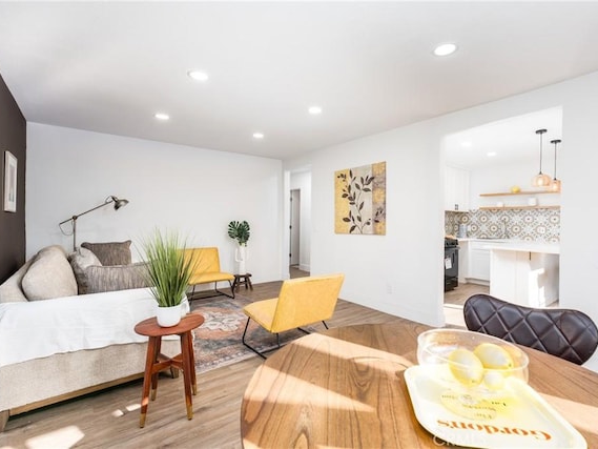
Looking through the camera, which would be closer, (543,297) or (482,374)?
(482,374)

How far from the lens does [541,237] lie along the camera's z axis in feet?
17.6

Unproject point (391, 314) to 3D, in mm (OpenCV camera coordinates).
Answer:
(1260, 1222, 3916)

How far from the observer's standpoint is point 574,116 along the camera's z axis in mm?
2410

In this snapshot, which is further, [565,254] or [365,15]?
[565,254]

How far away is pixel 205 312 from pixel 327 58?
3.36 m

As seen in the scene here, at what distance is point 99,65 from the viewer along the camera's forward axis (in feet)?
7.90

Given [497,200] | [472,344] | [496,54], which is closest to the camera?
[472,344]

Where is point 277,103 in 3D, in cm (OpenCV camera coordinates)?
(-21, -127, 311)

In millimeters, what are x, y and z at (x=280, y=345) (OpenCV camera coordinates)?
(-180, 1201, 2930)

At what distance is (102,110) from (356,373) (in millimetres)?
3870

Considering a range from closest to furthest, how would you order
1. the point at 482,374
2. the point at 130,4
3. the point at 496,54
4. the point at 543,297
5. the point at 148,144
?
the point at 482,374 < the point at 130,4 < the point at 496,54 < the point at 543,297 < the point at 148,144

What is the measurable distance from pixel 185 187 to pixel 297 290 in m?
3.37

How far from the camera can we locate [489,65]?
2.23m

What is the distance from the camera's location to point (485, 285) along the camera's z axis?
5.50m

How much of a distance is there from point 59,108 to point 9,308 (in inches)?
98.8

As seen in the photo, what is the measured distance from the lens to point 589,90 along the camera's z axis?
2.32m

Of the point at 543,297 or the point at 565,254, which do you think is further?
the point at 543,297

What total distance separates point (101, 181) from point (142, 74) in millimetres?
2497

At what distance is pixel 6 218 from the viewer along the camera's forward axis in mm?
2901

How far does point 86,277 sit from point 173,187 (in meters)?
2.83

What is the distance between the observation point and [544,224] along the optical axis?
210 inches

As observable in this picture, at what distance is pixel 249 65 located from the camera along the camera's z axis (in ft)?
7.69
